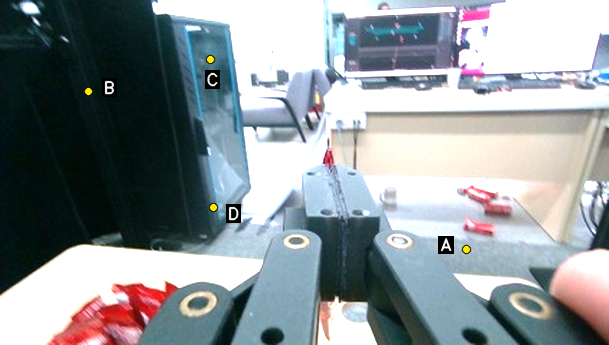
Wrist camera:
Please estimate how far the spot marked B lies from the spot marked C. 0.6 m
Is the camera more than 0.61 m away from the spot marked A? Yes
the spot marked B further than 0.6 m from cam Yes
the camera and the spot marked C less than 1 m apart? No
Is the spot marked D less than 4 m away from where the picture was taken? Yes
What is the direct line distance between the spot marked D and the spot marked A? 1.3 m
